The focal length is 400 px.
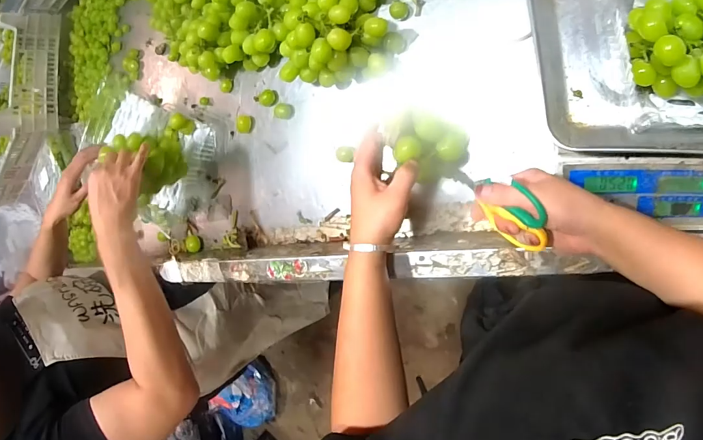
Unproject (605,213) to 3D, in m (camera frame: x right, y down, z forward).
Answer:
(0.192, -0.008, 0.260)

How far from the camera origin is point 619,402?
0.480ft

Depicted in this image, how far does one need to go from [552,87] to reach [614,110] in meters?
0.061

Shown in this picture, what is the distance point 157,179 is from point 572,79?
0.523 meters

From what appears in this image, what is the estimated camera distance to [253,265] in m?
0.522

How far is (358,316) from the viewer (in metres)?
0.375

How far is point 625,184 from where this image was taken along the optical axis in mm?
319

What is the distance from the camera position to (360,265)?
38.8 centimetres

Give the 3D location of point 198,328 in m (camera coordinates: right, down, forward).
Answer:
(-0.266, 0.171, 0.625)

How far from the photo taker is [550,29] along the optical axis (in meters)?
0.303

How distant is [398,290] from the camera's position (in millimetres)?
1465

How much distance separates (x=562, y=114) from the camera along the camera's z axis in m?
0.307

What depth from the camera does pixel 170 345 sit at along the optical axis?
0.411 metres

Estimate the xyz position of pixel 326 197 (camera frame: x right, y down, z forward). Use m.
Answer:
(-0.034, -0.030, 0.543)

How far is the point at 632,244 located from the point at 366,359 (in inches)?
10.13
